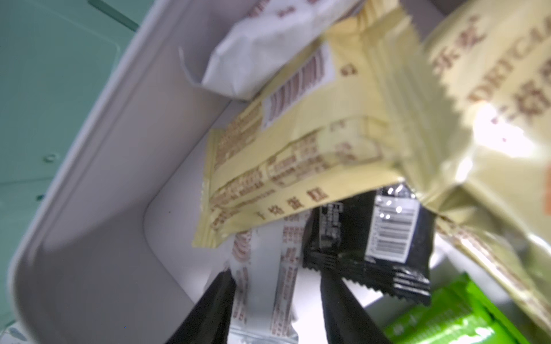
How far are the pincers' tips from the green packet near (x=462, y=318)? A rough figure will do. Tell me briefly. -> Close to 79 millimetres.
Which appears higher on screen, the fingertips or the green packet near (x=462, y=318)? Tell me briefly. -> In the picture, the fingertips appear higher than the green packet near (x=462, y=318).
